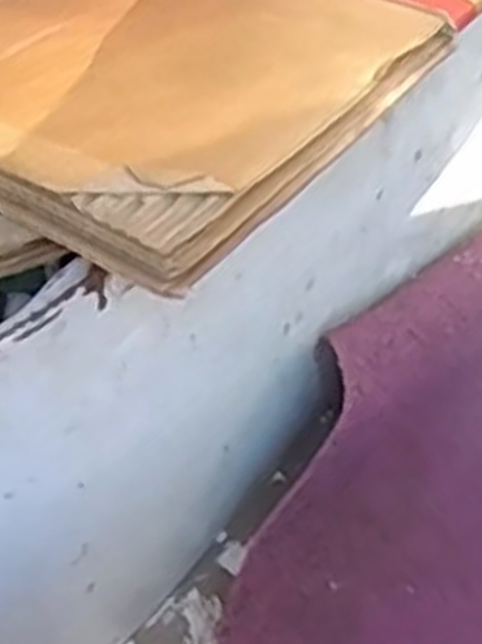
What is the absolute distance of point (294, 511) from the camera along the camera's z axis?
571mm

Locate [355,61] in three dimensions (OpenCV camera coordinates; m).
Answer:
(0.049, -0.111, 0.450)

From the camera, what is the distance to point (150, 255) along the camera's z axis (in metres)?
0.369

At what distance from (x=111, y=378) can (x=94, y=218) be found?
0.322 ft

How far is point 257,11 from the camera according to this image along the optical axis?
487 mm

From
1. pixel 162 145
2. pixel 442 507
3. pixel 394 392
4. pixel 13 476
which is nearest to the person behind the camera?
pixel 162 145

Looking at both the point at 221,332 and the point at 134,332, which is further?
the point at 221,332

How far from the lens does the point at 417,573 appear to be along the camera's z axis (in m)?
0.634

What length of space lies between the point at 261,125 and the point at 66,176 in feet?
0.269

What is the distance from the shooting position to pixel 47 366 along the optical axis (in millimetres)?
419

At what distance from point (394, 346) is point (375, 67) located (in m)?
0.197

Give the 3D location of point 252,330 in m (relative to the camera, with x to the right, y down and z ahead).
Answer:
(0.006, 0.004, 0.543)

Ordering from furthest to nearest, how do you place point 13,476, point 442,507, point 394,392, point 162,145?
point 442,507 > point 394,392 > point 13,476 > point 162,145

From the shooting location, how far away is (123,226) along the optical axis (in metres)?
0.374

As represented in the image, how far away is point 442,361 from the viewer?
2.066 feet

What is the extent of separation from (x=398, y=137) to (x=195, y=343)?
17.6 centimetres

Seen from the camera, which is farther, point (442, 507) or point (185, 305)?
point (442, 507)

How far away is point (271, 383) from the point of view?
0.591m

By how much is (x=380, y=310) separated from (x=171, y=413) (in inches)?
6.53

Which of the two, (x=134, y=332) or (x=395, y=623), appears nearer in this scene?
(x=134, y=332)

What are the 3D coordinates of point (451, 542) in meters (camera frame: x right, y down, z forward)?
(0.122, 0.126, 0.647)

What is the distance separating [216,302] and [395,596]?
22.6 cm

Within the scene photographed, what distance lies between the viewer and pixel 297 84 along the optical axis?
437 millimetres
